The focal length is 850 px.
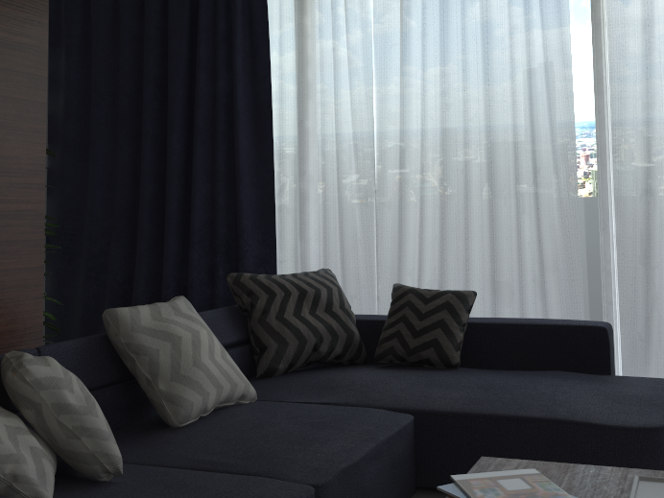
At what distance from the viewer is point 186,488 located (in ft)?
7.39

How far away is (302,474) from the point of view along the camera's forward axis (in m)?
2.40

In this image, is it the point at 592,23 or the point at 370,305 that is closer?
the point at 592,23

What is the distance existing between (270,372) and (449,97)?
70.4 inches

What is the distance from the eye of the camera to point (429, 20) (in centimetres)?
455

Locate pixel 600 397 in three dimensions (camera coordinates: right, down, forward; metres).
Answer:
(0.98, 0.54, 3.13)

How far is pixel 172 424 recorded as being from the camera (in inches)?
111

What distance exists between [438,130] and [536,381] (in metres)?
1.66

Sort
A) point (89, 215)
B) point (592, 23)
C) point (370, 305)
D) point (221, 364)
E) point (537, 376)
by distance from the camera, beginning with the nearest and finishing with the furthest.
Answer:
point (221, 364) → point (537, 376) → point (592, 23) → point (370, 305) → point (89, 215)

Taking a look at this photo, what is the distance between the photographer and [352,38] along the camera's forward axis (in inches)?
186

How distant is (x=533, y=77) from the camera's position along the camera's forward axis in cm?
428

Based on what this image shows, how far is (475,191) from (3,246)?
2311 millimetres

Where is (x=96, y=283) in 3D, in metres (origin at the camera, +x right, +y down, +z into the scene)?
(-1.44, 0.20, 5.39)

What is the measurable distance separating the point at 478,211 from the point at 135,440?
7.76 ft

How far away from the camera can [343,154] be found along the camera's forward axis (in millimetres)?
4751

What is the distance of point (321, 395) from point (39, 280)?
1.52 meters

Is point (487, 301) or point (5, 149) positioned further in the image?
point (487, 301)

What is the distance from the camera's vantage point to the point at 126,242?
530 centimetres

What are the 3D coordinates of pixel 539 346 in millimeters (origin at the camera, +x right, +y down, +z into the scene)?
(908, 425, 3731)

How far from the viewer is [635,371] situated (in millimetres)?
4148

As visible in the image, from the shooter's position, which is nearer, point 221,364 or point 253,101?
point 221,364

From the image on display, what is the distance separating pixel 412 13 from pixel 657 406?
2505 millimetres

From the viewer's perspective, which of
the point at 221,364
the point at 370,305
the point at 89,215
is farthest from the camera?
the point at 89,215
